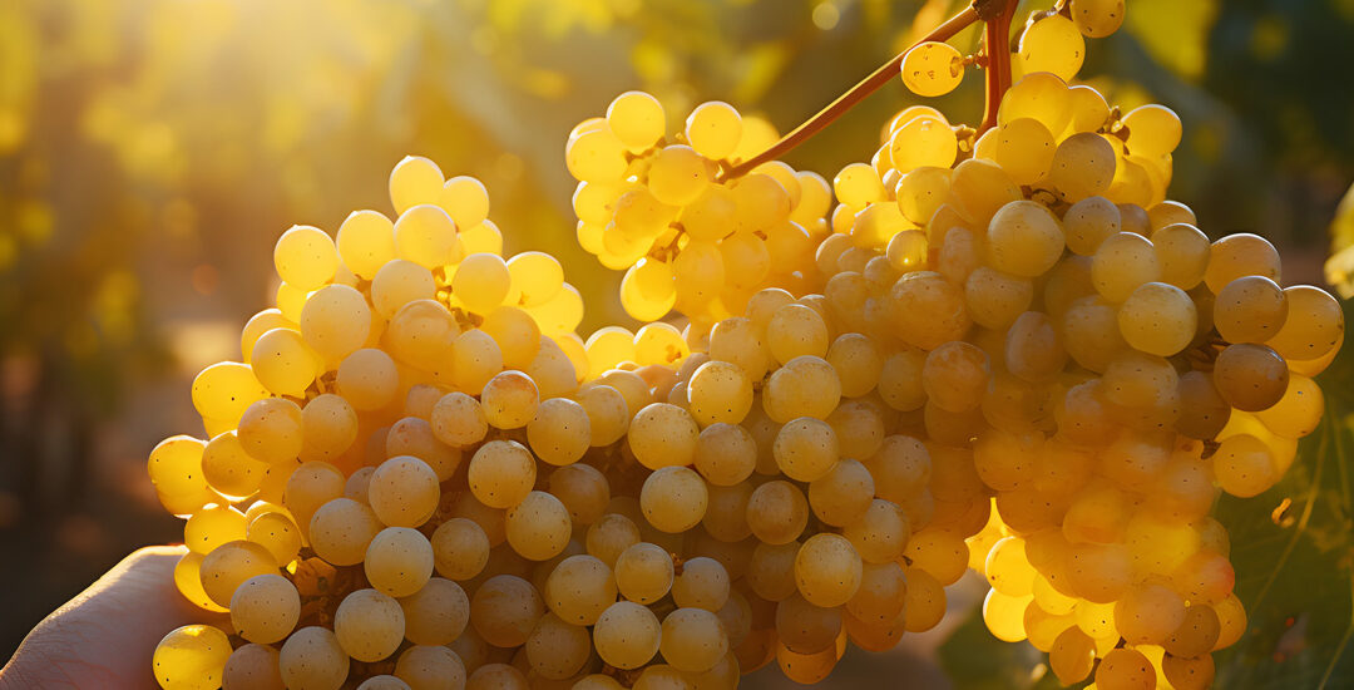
The single round grape at [1157, 319] appears at a camera distance of 0.27 m.
The single round grape at [1157, 319] and the grape cluster at [692, 207] sit about 0.11 m from each other.
Seen from the camera, the grape cluster at [692, 207] lies at a depth of 0.32 m.
The estimated depth of the spot at pixel [1087, 171] from the camera is 0.28 m.
From where the picture was taken, the spot at pixel [698, 218] is about 0.32 m away.
The image puts the spot at pixel [902, 464] at a depth of 0.29 m.
The spot at pixel [1196, 270] sits 0.28 m from the camera.
The spot at pixel [902, 464] and the spot at pixel [698, 218] sit about 0.07 m from each other.
